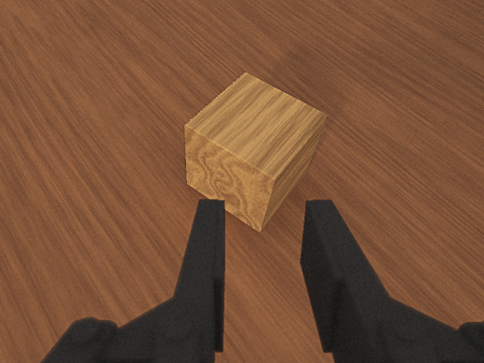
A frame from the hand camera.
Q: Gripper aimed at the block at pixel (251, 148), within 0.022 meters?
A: Yes
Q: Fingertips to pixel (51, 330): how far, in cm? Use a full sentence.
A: The distance separating pixel (51, 330) from the fingertips is 15.2 centimeters.
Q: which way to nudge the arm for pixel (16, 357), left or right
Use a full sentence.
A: With respect to the fingers, pixel (16, 357) is located on the left.
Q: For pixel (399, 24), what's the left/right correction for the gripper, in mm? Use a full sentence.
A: The lateral offset of pixel (399, 24) from the gripper fingertips is 171 millimeters to the right.
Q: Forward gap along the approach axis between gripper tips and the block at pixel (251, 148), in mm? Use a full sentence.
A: Only counting the approach direction, the block at pixel (251, 148) is forward of the fingertip plane by 96 millimeters.
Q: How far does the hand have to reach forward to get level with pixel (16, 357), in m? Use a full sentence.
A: Along the tool axis, pixel (16, 357) sits beyond the tool tip by 0.039 meters.
